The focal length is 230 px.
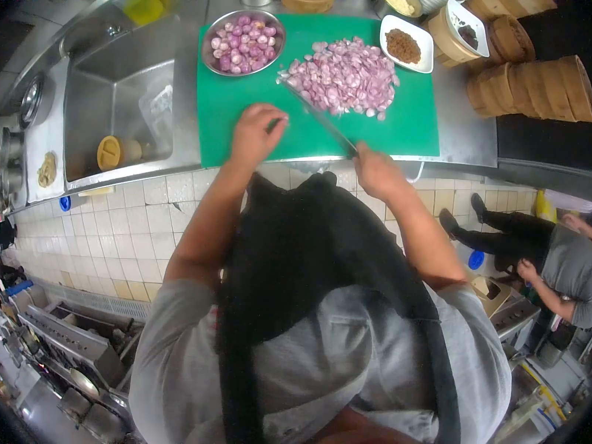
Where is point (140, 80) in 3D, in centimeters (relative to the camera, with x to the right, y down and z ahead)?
(-66.0, -60.0, 65.4)

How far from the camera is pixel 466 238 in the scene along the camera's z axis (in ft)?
5.029

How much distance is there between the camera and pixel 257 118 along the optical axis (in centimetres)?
38.4

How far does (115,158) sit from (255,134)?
642 mm

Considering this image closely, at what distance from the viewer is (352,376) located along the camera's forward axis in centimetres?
13.6

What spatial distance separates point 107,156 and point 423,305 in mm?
993

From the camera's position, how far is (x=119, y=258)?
144.8 centimetres

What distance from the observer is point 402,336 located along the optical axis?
16.3 cm

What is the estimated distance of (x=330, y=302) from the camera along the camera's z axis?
7.66 inches

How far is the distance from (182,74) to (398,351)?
67.3cm

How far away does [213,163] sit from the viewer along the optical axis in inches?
18.77

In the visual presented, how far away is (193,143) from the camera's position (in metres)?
0.483

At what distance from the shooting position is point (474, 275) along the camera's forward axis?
1.335m

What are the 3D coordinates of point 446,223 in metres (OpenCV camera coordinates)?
(1.167, 0.015, 1.476)

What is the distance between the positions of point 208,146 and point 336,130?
0.279 meters

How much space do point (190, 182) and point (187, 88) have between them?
3.136 feet

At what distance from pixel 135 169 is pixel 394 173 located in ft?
2.085

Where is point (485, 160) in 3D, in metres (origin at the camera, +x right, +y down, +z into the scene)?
(0.617, -0.196, 0.526)
